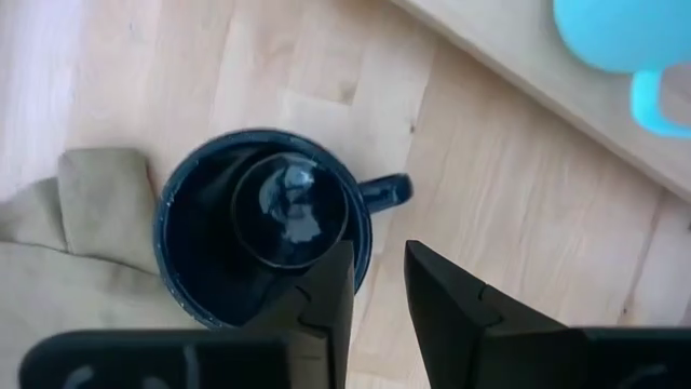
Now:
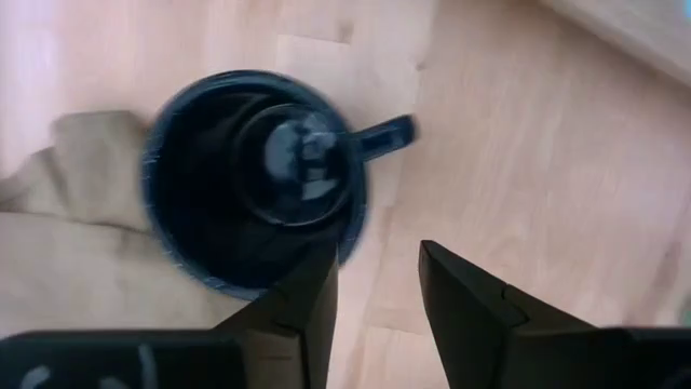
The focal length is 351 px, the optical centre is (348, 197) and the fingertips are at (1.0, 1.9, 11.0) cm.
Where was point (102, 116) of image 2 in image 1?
[111, 152]
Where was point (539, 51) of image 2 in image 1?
[514, 123]
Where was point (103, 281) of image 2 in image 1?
[90, 314]
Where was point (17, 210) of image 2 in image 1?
[5, 239]
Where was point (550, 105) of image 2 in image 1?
[524, 171]
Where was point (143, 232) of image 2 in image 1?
[134, 267]
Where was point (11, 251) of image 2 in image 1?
out of view
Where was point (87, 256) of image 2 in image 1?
[75, 289]
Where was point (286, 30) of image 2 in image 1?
[292, 89]
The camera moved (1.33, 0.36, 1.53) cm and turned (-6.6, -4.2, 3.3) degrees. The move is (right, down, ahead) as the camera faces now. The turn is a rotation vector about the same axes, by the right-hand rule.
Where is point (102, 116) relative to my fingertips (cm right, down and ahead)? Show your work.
In image 1: (111, 152)
Lens distortion: small
Without the rotation = (111, 152) rotated by (6.6, 4.2, -3.3) degrees = (140, 126)
Shift in x = 140 - 102 = 38 px
Pixels from centre = 140 - 348 = -208 px
Depth = (focal length × move right - pixels from centre × move ahead) / shift = (351 × 1.33 - (-208) × 1.53) / 38 = (466.83 - (-318.24)) / 38 = 785.07 / 38 = 20.7 cm
Right of the camera ≈ -14.7 cm
Down from the camera ≈ -4.9 cm
Offset = (right, down, depth) - fingertips = (-14.7, -4.9, 20.7) - (1.0, 1.9, 11.0) = (-15.7, -6.8, 9.7) cm
Would closing now pinch that exact spot? no
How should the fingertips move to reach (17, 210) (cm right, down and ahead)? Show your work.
In image 1: (5, 239)
Lens distortion: small
Without the rotation = (5, 239) rotated by (6.6, 4.2, -3.3) degrees = (57, 214)
Shift in x = 57 - 17 = 40 px
Pixels from centre = 57 - 348 = -291 px
Depth = (focal length × move right - pixels from centre × move ahead) / shift = (351 × 1.33 - (-291) × 1.53) / 40 = (466.83 - (-445.23)) / 40 = 912.06 / 40 = 22.8 cm
Right of the camera ≈ -21.8 cm
Down from the camera ≈ 0.8 cm
Offset = (right, down, depth) - fingertips = (-21.8, 0.8, 22.8) - (1.0, 1.9, 11.0) = (-22.8, -1.1, 11.8) cm
Would closing now pinch that exact spot? no
